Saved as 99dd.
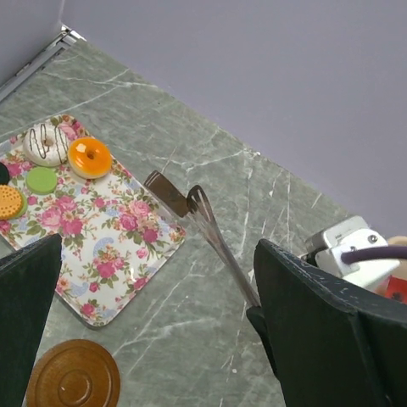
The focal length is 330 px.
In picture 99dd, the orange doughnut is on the left.
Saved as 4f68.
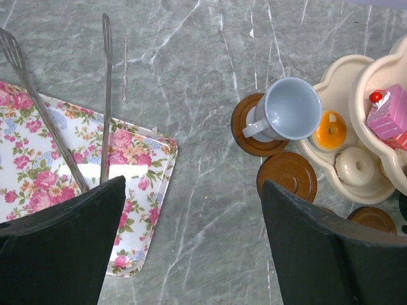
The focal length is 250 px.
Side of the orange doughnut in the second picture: right.
